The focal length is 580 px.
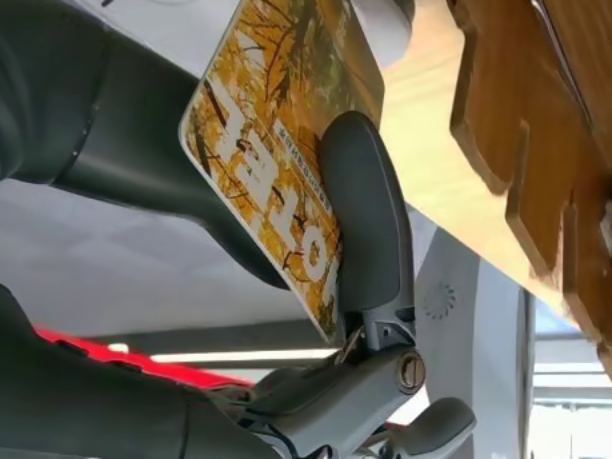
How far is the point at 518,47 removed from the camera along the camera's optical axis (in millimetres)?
131

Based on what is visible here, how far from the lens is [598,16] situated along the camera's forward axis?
0.429 feet

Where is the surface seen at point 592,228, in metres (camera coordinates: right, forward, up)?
(0.076, 0.146, 0.000)

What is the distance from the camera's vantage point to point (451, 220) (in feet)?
1.165

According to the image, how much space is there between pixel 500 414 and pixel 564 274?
118.2cm

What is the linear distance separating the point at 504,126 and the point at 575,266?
0.040 metres

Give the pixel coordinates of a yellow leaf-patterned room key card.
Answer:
(274, 130)

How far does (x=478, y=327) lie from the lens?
1191 mm

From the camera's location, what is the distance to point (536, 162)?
5.14 inches

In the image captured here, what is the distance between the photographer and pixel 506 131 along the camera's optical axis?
0.123 meters

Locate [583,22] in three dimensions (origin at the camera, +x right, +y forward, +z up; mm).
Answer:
(66, 133, 49)

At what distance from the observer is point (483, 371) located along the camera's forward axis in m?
1.173

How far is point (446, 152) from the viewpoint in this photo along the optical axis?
0.288m
